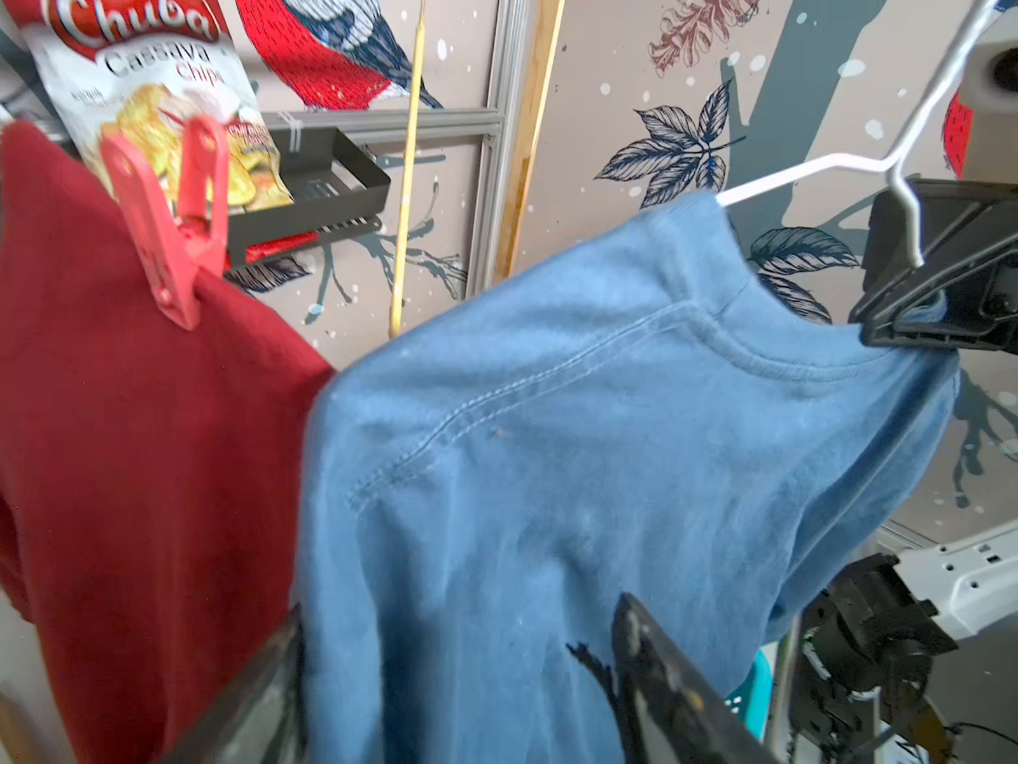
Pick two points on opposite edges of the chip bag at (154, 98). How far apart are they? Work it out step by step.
Real size ≈ 16.5 cm
Edges: (69, 134), (240, 62)
Size in pixels = √((240 - 69)² + (134 - 62)²) = 186 px
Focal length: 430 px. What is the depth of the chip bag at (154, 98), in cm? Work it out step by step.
Depth = focal length × real size / size in pixels = 430 × 16.5 / 186 = 38.1 cm
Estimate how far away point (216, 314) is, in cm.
11.8
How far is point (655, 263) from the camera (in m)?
0.122
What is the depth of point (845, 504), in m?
0.235
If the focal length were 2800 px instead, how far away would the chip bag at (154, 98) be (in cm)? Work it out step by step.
Depth = focal length × real size / size in pixels = 2800 × 16.5 / 186 = 248.4 cm
